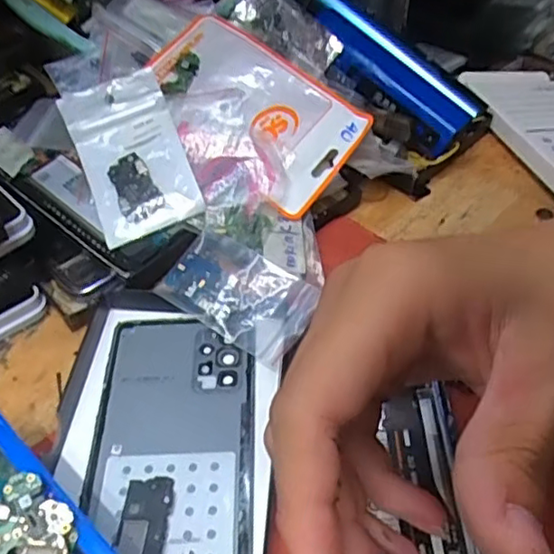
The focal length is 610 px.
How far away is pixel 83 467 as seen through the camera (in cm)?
28.2

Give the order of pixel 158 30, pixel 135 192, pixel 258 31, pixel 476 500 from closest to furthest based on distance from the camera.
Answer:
pixel 476 500 → pixel 135 192 → pixel 158 30 → pixel 258 31

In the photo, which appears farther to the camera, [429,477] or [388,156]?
[388,156]

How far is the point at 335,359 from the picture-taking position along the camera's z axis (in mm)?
162

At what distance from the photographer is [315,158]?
14.68 inches

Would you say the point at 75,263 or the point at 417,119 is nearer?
the point at 75,263

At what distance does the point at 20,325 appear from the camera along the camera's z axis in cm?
34.1

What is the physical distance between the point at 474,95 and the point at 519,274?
0.986 ft

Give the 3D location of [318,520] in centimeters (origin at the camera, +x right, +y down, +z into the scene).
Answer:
(1.0, 6.0, 15.2)

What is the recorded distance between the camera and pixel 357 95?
422mm

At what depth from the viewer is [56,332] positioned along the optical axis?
33.9 centimetres

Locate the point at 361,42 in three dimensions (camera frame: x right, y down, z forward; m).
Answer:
(0.058, -0.162, 0.422)

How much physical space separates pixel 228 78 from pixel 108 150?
0.280 ft

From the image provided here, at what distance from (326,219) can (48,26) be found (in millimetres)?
226

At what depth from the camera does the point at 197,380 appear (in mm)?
312

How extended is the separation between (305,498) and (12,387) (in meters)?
0.220

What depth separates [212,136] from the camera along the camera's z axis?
1.177ft

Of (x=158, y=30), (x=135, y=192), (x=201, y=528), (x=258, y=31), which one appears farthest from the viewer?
(x=258, y=31)

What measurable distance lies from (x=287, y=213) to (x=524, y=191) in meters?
0.173

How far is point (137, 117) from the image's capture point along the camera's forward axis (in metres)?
0.359

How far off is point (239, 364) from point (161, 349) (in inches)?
1.69

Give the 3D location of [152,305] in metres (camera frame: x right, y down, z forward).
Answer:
(-0.069, 0.016, 0.341)

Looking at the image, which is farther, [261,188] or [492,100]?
[492,100]
